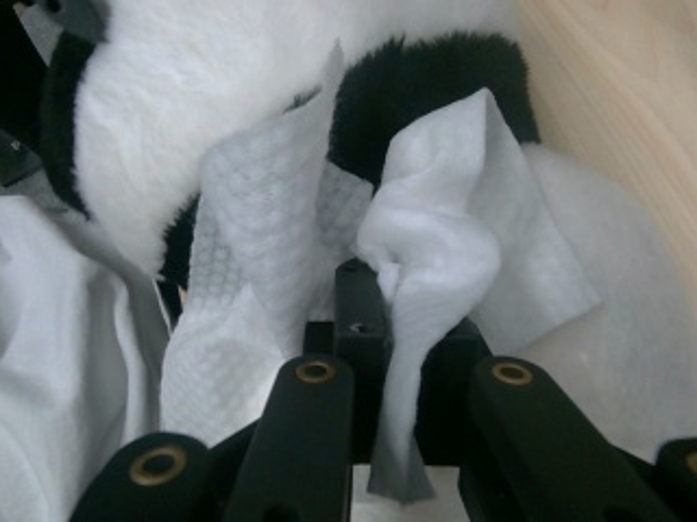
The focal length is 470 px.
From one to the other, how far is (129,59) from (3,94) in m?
0.387

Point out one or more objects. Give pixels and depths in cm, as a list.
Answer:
- crumpled wet wipe (421, 262): 8.8 cm

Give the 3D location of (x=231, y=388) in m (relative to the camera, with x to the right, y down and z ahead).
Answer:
(-0.026, 0.028, 0.104)

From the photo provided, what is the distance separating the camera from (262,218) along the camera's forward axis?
0.088 m

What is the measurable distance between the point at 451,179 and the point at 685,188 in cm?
14.6

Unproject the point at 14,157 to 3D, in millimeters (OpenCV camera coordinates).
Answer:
(-888, -275, 1223)

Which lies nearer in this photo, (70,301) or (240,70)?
(240,70)

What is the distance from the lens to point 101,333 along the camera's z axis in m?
0.282

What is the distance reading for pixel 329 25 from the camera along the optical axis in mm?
108

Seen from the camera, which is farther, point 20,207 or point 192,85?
point 20,207

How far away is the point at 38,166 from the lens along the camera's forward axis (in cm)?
119.1

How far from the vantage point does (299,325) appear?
9.9cm

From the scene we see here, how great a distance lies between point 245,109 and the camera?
3.42 inches

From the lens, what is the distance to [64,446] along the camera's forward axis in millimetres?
250

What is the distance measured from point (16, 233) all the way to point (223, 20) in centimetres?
29.6

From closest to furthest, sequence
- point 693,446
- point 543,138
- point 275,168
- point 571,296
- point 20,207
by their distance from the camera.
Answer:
point 693,446 < point 275,168 < point 571,296 < point 543,138 < point 20,207

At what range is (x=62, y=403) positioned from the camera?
0.838 feet

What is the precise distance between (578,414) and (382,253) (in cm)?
4.7
